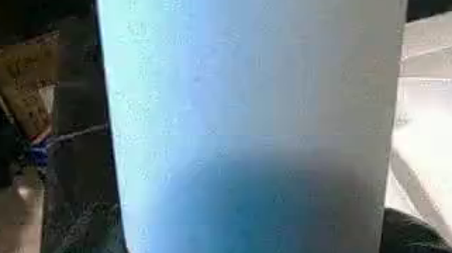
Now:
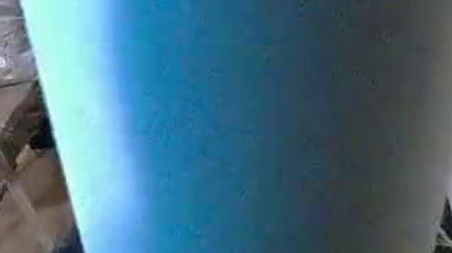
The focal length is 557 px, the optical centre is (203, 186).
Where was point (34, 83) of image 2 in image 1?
out of view
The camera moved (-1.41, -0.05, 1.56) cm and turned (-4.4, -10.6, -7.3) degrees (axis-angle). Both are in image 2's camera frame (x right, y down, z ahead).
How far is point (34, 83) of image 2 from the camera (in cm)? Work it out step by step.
In image 1: out of view, so can't triangulate
Depth by eye ≈ 143.0 cm
